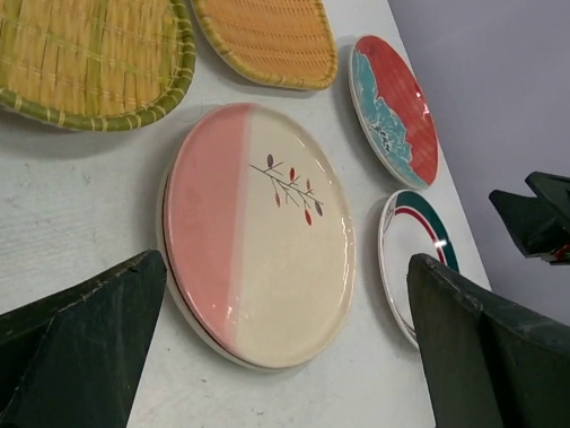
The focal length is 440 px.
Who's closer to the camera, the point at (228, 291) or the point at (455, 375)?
Going with the point at (455, 375).
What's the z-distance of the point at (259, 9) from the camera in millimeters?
445 mm or so.
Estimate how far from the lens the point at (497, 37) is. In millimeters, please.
It's roughly 707 mm from the lens.
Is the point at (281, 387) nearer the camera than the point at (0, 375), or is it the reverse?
That would be the point at (0, 375).
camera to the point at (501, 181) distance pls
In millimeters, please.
It's about 749 mm away.
